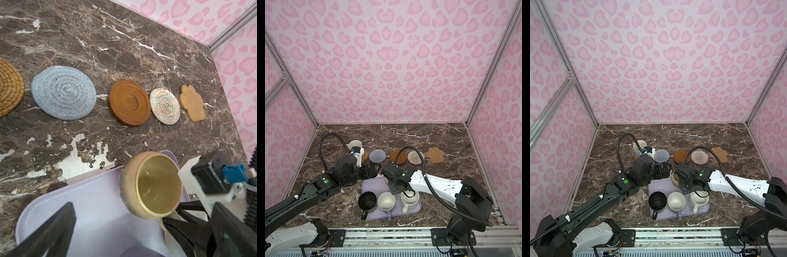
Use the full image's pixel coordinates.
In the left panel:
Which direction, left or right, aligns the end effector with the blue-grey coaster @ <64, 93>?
left
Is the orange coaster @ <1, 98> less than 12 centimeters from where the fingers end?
no
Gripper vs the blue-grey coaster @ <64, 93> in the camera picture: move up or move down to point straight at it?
up
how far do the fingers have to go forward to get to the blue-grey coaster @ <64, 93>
20.7 centimeters
